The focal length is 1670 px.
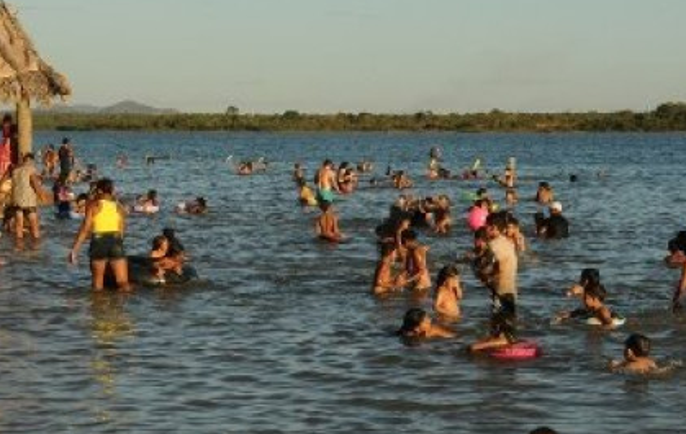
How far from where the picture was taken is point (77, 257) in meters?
28.5

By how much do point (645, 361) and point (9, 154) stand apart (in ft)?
93.3

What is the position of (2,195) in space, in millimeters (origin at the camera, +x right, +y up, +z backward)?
(-8182, 520, -39809)

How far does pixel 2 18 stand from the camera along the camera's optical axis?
132 feet

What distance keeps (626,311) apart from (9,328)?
816cm

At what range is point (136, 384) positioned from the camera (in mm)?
15781

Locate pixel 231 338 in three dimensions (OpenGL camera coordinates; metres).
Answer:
(-1.29, -1.40, -19.26)

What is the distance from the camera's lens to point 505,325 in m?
17.7

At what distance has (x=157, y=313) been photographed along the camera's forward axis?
70.1 feet

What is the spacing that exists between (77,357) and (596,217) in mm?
29462

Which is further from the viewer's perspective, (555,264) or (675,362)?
(555,264)

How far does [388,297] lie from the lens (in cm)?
2328

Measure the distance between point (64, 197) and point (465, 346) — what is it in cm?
2091

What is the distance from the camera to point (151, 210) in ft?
141

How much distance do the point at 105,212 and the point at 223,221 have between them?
1783 centimetres

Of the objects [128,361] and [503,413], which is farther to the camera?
[128,361]

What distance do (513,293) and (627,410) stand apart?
5872 millimetres

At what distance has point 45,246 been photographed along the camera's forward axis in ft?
99.9

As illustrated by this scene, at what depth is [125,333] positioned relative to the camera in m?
19.5

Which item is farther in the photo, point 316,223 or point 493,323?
point 316,223

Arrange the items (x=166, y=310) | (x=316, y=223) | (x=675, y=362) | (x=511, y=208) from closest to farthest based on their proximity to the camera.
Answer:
(x=675, y=362) → (x=166, y=310) → (x=316, y=223) → (x=511, y=208)

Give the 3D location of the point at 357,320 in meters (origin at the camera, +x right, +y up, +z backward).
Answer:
(0.18, -1.29, -20.94)

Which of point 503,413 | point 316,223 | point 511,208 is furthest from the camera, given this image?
point 511,208
